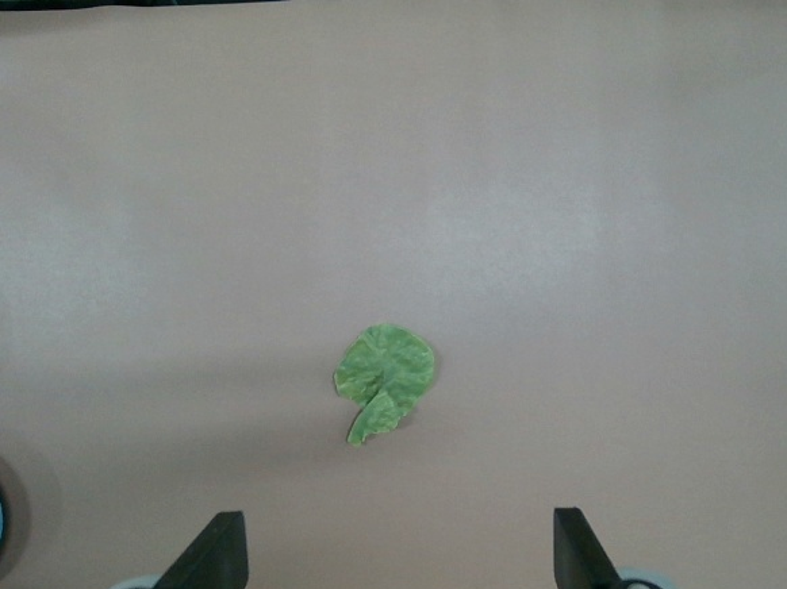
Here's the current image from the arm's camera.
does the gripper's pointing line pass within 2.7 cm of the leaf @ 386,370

No

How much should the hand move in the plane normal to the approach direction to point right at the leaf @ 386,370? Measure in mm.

Move 43 mm left and 43 mm down.

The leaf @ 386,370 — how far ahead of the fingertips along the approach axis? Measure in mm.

Close to 444 mm.

